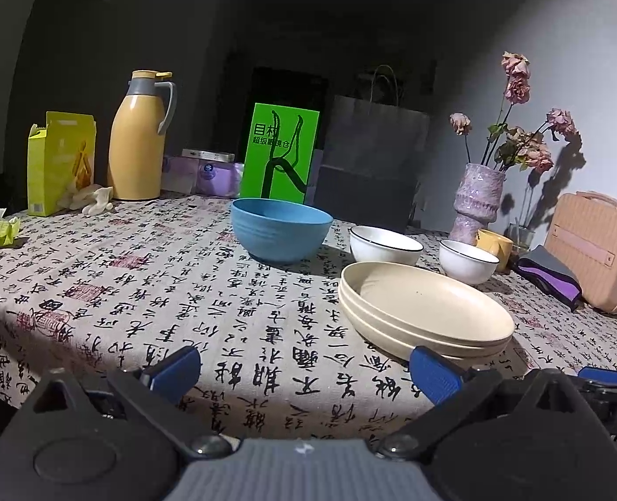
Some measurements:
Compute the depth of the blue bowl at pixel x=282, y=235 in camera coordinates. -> 41.9cm
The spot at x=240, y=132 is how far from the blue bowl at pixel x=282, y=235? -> 467.7cm
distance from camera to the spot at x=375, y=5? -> 273.8cm
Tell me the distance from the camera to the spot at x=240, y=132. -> 464.1cm
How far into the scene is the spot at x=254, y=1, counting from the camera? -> 305.2cm
